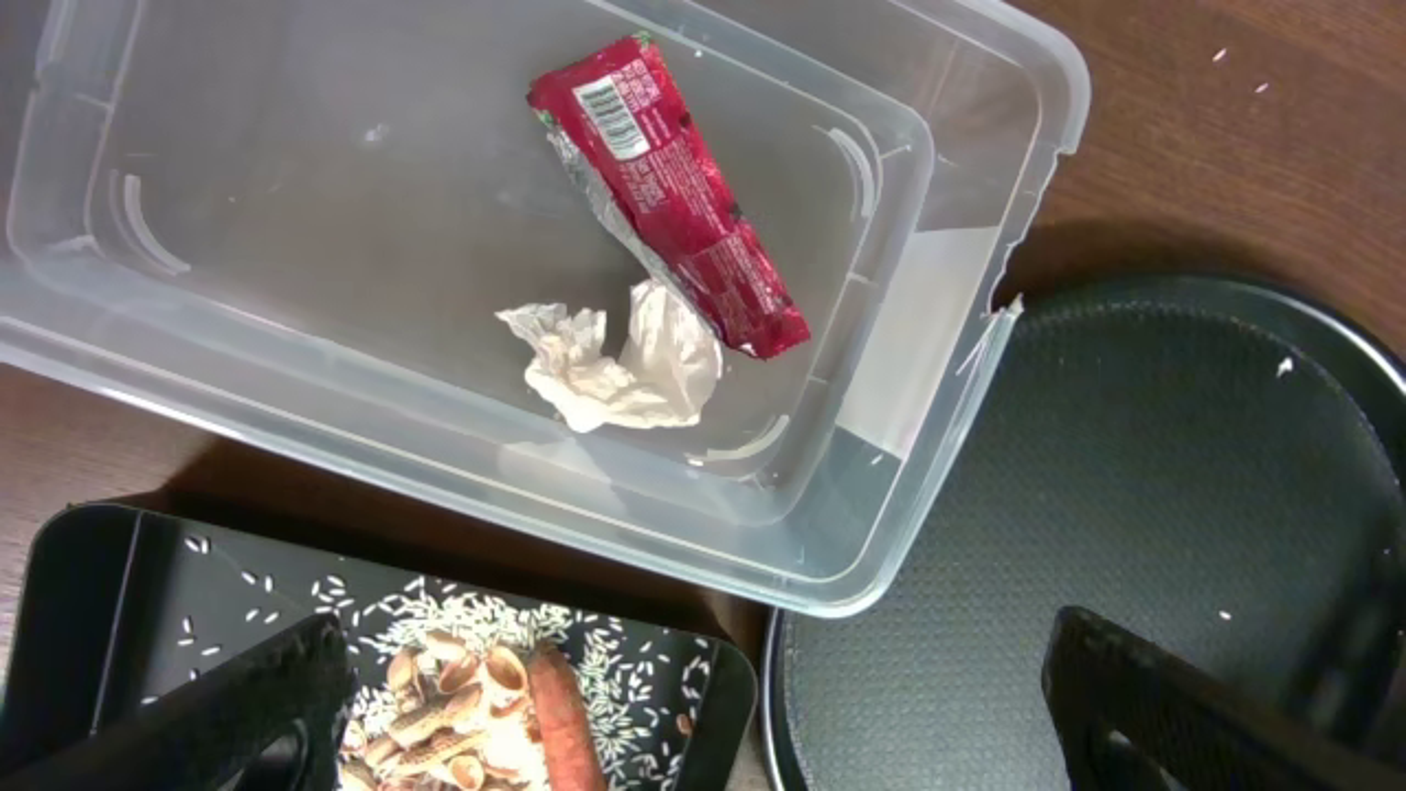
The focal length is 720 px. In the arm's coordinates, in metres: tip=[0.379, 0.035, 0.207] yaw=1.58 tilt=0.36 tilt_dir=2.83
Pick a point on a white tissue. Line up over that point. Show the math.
White tissue: at (646, 392)
Going straight down, the gripper lands at: (646, 429)
Gap right in the picture ≈ 0.000 m
Gap up in the picture ≈ 0.014 m
Picture right, in the arm's axes = (cos(yaw), sin(yaw)) = (cos(1.58), sin(1.58)) = (-0.009, 1.000)
Picture up, in the arm's axes = (-sin(yaw), cos(yaw)) = (-1.000, -0.009)
Move = gap right · picture right + gap up · picture up = 0.000 · (-0.009, 1.000) + 0.014 · (-1.000, -0.009) = (-0.014, 0.000) m
New position = tip + move = (0.379, 0.035) + (-0.014, 0.000) = (0.365, 0.035) m
Distance to move = √((-0.014)² + 0.000²) = 0.014 m
Lined up to begin with (within 0.02 m)? 0.014 < 0.02, so yes
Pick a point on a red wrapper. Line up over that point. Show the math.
Red wrapper: at (607, 99)
Going straight down, the gripper lands at: (646, 429)
Gap right in the picture ≈ -0.015 m
Gap up in the picture ≈ 0.124 m
Picture right, in the arm's axes = (cos(yaw), sin(yaw)) = (cos(1.58), sin(1.58)) = (-0.009, 1.000)
Picture up, in the arm's axes = (-sin(yaw), cos(yaw)) = (-1.000, -0.009)
Move = gap right · picture right + gap up · picture up = -0.015 · (-0.009, 1.000) + 0.124 · (-1.000, -0.009) = (-0.124, -0.016) m
New position = tip + move = (0.379, 0.035) + (-0.124, -0.016) = (0.255, 0.019) m
Distance to move = √((-0.124)² + (-0.016)²) = 0.125 m
Lined up to begin with (within 0.02 m)? 0.125 ≥ 0.02, so no
